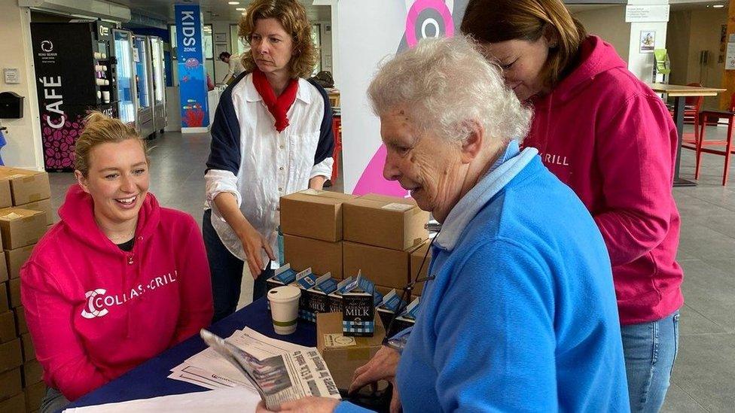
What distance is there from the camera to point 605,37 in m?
13.3

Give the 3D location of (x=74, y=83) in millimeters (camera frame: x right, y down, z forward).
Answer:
(-4442, -1875, 9305)

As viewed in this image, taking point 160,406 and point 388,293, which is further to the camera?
point 388,293

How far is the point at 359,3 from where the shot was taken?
3.26 m

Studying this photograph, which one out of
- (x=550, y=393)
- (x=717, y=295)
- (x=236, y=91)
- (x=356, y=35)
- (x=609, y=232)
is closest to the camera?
(x=550, y=393)

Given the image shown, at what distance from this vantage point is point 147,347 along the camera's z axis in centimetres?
191

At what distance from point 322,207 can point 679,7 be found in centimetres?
2050

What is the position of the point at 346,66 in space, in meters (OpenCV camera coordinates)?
(-0.11, -0.76, 3.33)

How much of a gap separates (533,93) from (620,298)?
53cm

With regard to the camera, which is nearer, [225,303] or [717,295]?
[225,303]

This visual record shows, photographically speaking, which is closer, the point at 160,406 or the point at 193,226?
the point at 160,406

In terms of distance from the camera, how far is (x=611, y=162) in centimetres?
134

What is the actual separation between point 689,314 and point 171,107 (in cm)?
1393

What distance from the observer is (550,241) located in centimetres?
84

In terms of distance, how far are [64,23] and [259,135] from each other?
27.2 ft

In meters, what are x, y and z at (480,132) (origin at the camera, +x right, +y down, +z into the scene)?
(0.17, -0.11, 0.95)

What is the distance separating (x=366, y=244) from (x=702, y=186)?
741cm

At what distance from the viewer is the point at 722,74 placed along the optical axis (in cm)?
1816

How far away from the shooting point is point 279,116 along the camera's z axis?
2.37 m

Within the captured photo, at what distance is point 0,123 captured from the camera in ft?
27.4

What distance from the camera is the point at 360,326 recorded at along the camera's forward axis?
1658mm

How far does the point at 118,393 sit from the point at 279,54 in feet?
4.40

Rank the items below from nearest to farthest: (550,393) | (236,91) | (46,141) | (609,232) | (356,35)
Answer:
(550,393) → (609,232) → (236,91) → (356,35) → (46,141)
